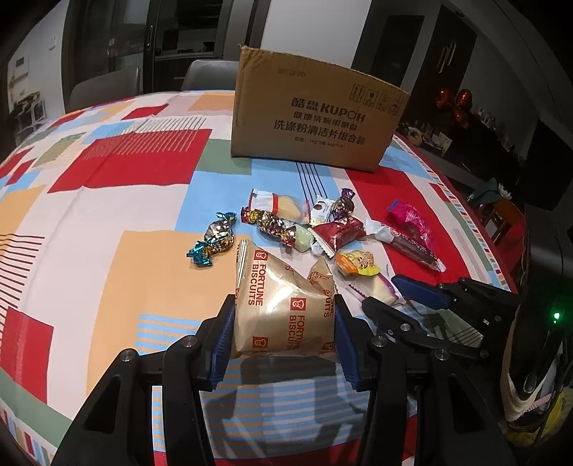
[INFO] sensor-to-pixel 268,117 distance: 24.0 centimeters
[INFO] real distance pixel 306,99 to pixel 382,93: 10.5 centimeters
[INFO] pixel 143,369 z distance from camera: 6.1 centimeters
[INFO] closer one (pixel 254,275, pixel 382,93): pixel 254,275
